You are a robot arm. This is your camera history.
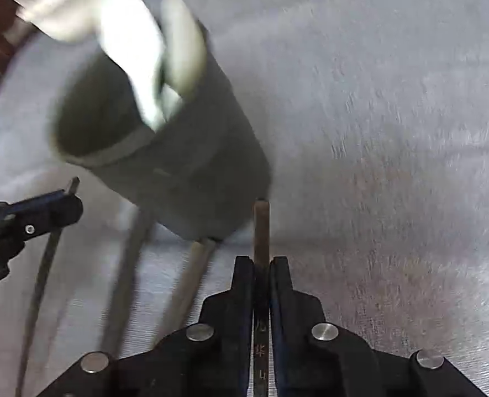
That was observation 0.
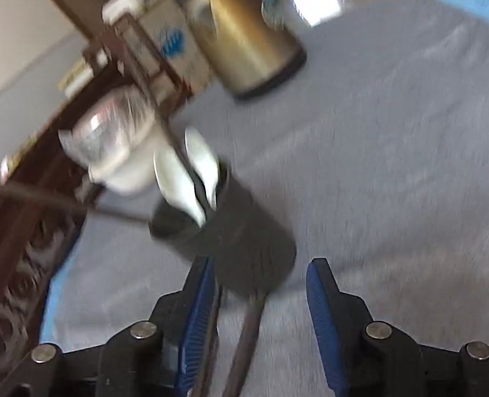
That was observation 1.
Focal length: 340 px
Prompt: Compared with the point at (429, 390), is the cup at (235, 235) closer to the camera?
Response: Nope.

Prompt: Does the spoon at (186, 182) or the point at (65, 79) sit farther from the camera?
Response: The point at (65, 79) is further away.

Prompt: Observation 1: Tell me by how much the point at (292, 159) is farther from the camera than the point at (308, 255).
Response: 100 mm more distance.

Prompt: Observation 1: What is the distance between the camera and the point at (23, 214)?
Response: Its depth is about 576 mm.

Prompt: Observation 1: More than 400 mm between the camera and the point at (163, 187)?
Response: Nope.

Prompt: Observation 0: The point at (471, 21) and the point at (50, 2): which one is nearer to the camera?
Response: the point at (471, 21)

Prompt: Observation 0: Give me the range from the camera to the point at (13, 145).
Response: The point at (13, 145) sits about 336 mm away.

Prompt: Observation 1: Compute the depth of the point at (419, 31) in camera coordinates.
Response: It's about 376 mm away.

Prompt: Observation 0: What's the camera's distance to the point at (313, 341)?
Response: 80 mm from the camera.

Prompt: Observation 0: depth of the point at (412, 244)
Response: The point at (412, 244) sits about 156 mm away.

